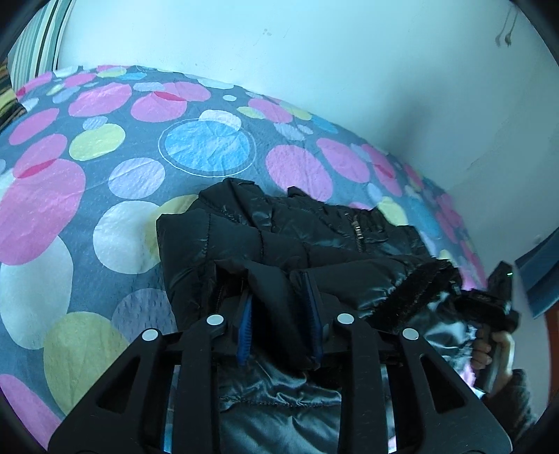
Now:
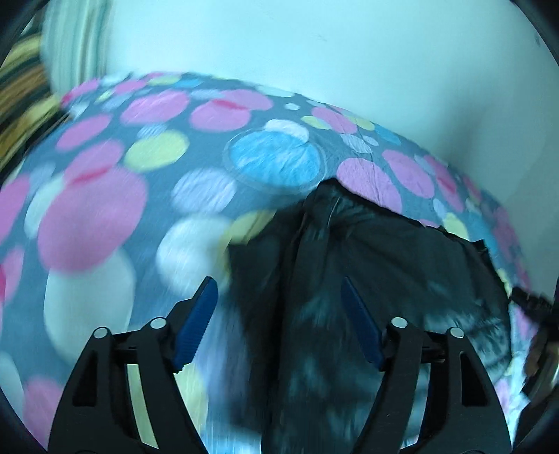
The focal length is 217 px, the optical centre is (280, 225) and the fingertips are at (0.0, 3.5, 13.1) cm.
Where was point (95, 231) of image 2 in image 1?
[39, 221]
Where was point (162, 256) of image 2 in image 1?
[96, 240]
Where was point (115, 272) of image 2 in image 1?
[56, 258]
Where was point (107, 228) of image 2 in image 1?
[49, 217]
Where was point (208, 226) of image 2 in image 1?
[139, 209]
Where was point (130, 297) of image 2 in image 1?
[69, 281]
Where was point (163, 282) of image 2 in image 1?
[97, 264]
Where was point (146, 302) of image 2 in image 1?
[82, 285]
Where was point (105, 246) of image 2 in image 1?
[48, 234]
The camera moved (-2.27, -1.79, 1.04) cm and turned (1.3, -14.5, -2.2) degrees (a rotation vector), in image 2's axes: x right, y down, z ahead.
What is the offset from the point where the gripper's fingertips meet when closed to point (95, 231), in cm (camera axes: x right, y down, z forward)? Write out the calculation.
In image 1: (39, 221)
Lens distortion: too large to triangulate
Depth ~ 17.3 cm
Right of the camera ~ -20.4 cm
Down from the camera ~ 0.6 cm
From the fingertips = (right, down, depth) - fingertips = (-20.4, 0.6, 17.3) - (0.0, 3.5, 13.1) = (-20.4, -2.9, 4.2) cm
Would closing now pinch that exact spot? no
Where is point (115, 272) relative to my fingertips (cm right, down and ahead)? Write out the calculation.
In image 1: (56, 258)
Lens distortion: too large to triangulate
Depth ~ 15.8 cm
Right of the camera ~ -15.7 cm
Down from the camera ~ 4.4 cm
From the fingertips = (right, down, depth) - fingertips = (-15.7, 4.4, 15.8) - (0.0, 3.5, 13.1) = (-15.7, 0.9, 2.7) cm
Would closing now pinch that exact spot? no
